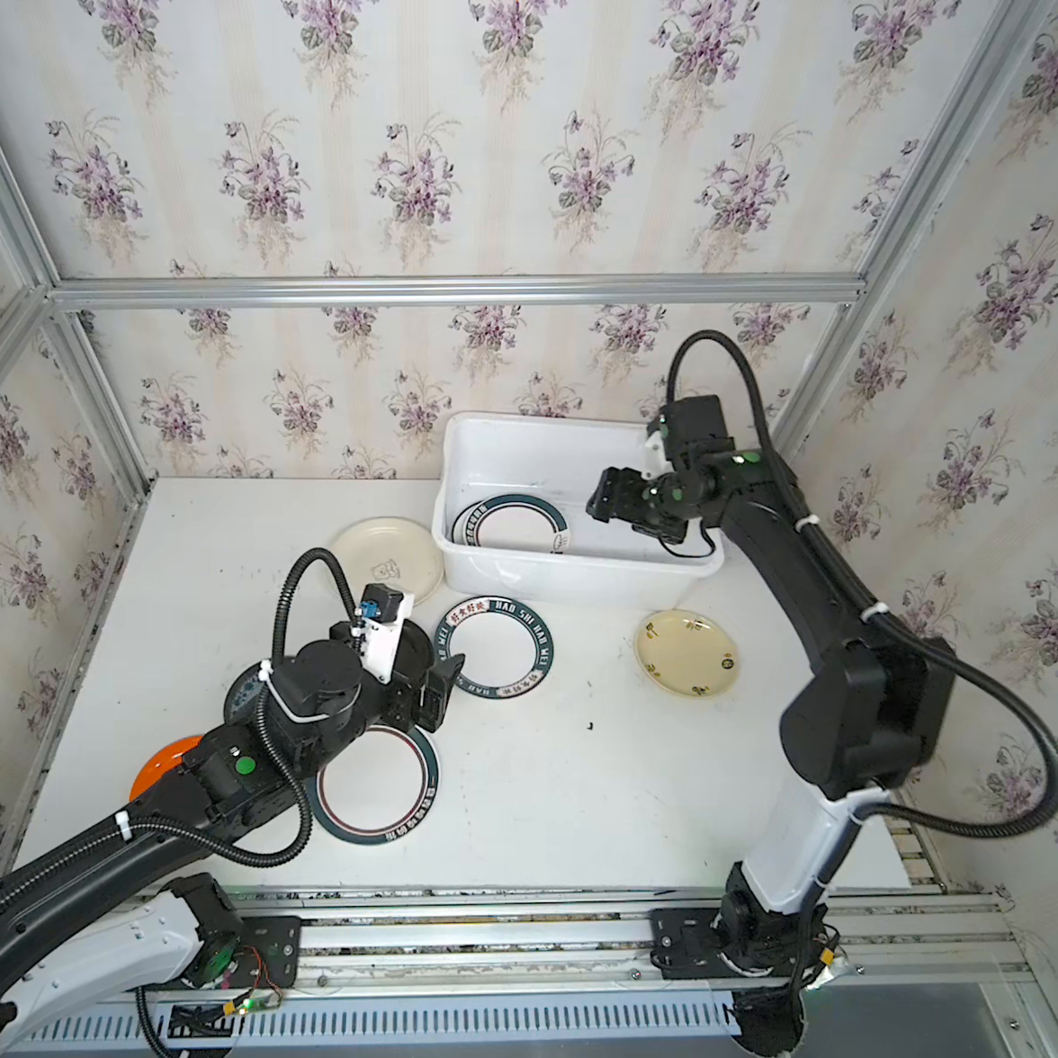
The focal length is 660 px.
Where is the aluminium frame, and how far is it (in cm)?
(855, 290), 98.8 cm
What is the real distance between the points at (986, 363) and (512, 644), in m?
0.707
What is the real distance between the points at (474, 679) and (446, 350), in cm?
54.8
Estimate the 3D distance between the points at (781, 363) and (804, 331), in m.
0.062
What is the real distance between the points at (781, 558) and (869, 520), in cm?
59.7
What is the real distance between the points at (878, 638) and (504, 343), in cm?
76.6
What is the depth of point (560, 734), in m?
0.925
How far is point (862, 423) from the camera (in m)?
1.036
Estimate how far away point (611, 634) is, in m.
1.016
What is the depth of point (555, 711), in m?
0.944
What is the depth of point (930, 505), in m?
0.899
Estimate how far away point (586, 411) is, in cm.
120.2
